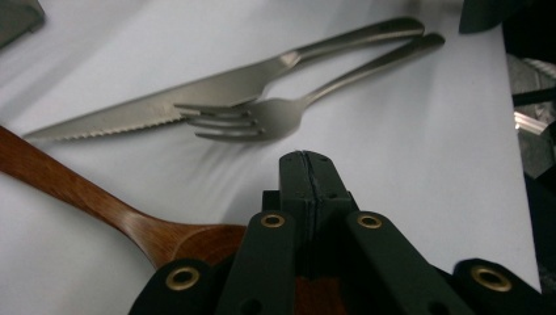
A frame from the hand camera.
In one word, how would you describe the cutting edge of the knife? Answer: Serrated
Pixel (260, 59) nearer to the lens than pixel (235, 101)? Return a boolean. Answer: False
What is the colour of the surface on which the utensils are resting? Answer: The surface is white.
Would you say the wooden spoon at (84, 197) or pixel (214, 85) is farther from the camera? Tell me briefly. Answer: Pixel (214, 85), by depth.
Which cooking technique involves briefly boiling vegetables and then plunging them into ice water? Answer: Blanching
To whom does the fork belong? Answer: The photo does not show who owns the fork, so I cannot tell.
